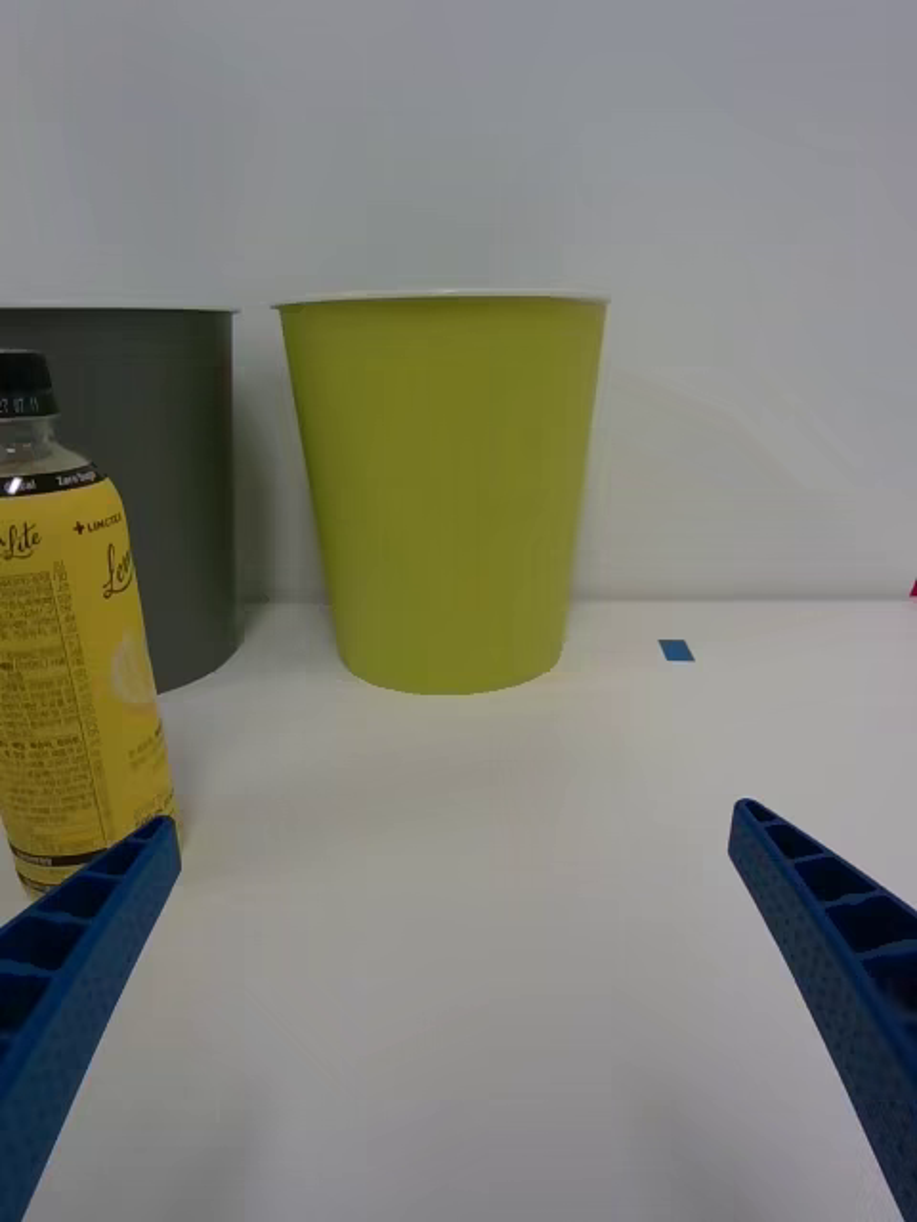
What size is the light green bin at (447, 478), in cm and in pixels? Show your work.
Real size ~ 22.8 cm
Opposite edges: (442, 294), (442, 692)
Apparent size = 692 - 294 = 398 px
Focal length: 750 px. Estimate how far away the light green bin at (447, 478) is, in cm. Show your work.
Distance from the camera = focal length * real size / apparent size = 750 * 22.8 / 398 = 43.0 cm
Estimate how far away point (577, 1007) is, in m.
0.247
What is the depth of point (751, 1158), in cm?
20.1
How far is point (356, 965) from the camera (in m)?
0.265
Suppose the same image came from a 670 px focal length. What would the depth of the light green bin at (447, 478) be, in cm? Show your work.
Distance from the camera = focal length * real size / apparent size = 670 * 22.8 / 398 = 38.4 cm
